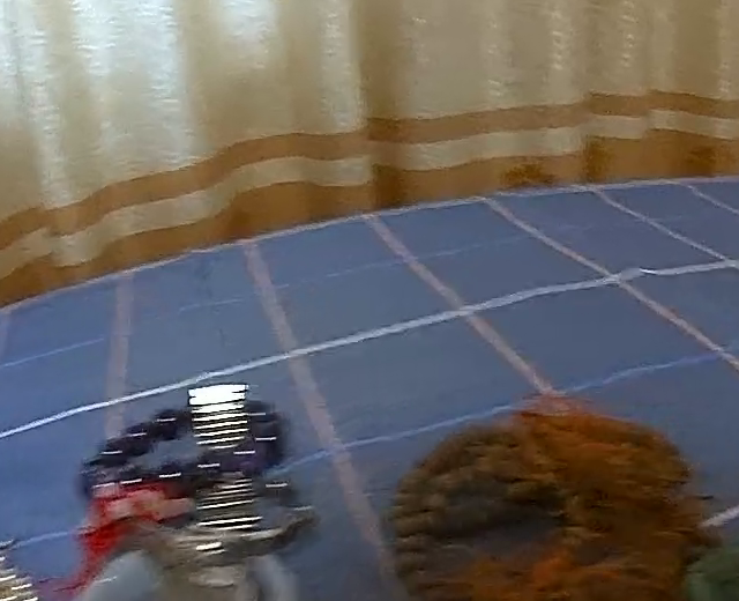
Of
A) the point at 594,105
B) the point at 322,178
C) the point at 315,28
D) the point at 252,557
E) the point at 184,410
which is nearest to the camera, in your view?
the point at 252,557

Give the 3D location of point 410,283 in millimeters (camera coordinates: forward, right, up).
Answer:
(409, 23, 10)

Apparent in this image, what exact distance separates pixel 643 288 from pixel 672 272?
37 millimetres

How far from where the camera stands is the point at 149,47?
2.411ft

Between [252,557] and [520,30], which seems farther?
[520,30]

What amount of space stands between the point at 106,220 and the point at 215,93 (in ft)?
0.63

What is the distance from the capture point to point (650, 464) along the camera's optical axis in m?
0.21

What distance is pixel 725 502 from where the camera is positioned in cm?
20.5

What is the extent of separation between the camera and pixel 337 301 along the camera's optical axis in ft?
1.30

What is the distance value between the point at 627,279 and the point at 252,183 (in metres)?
0.60

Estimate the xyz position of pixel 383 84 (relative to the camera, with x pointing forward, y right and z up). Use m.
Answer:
(0.861, 0.013, 0.272)

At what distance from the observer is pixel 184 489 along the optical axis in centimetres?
22.3

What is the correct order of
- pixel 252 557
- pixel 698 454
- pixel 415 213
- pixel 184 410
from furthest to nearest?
pixel 415 213 > pixel 184 410 > pixel 698 454 > pixel 252 557

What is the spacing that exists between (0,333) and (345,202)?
0.50 m

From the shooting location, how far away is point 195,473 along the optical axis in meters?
0.23

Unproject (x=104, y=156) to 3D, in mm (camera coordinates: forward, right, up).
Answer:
(763, -299, 176)

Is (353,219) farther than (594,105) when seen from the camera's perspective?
No

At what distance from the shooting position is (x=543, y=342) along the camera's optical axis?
1.059 ft

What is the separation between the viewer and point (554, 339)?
32.7 cm

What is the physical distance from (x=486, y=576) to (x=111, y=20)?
73.9 cm

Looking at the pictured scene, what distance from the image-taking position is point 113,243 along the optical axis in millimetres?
790

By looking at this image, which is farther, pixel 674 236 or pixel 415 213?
pixel 415 213

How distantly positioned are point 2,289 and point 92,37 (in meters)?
0.31
